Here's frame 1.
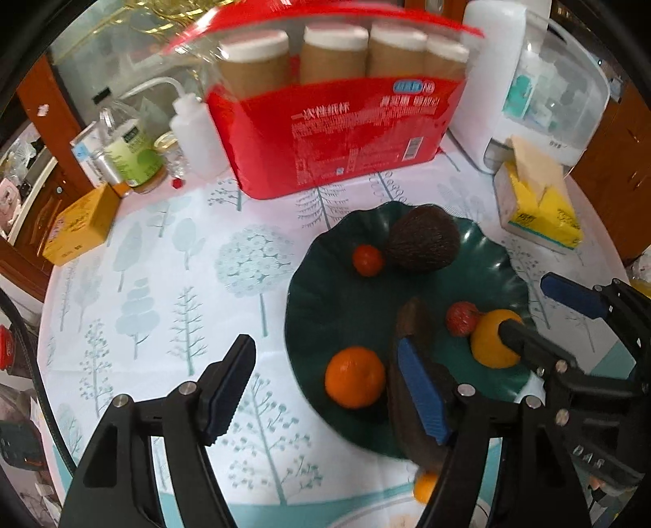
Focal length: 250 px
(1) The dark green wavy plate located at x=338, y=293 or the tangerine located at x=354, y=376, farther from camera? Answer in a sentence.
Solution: Between the dark green wavy plate located at x=338, y=293 and the tangerine located at x=354, y=376, the more distant from the lens is the dark green wavy plate.
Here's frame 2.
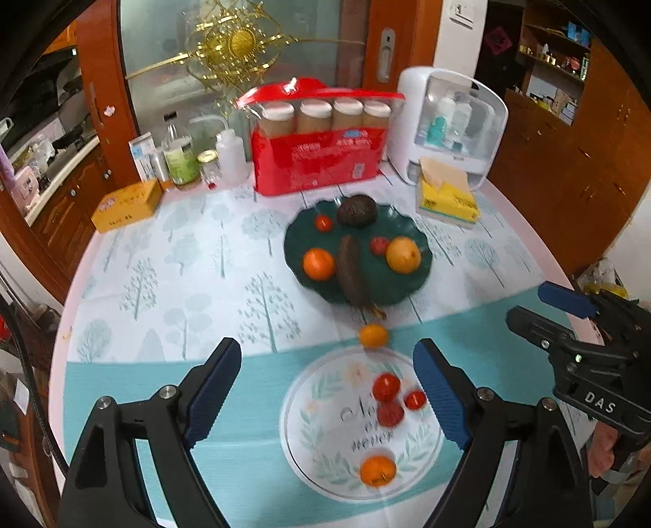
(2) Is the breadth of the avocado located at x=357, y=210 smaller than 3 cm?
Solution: No.
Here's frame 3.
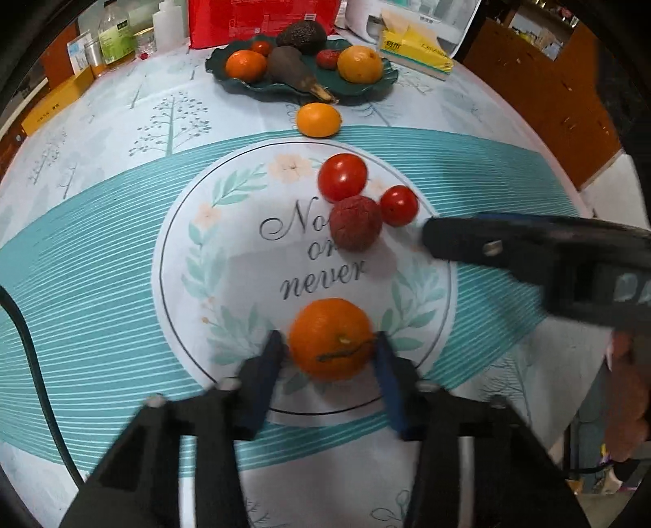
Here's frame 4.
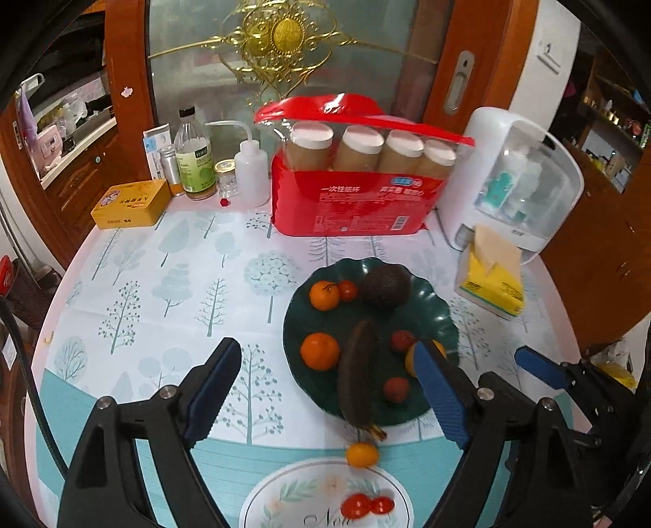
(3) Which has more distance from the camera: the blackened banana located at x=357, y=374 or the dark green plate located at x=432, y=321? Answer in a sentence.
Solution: Ranking the dark green plate located at x=432, y=321 and the blackened banana located at x=357, y=374 by depth, the farther comes out as the dark green plate.
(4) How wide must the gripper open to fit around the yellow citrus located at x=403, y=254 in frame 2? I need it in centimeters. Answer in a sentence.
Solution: The yellow citrus located at x=403, y=254 in frame 2 measures 5.8 cm across.
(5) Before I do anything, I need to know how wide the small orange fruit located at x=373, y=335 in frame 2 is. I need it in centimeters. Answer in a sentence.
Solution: The small orange fruit located at x=373, y=335 in frame 2 is roughly 4.0 cm across.
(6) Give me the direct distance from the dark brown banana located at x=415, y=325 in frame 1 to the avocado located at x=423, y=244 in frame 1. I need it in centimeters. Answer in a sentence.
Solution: The straight-line distance between the dark brown banana located at x=415, y=325 in frame 1 and the avocado located at x=423, y=244 in frame 1 is 6.9 cm.
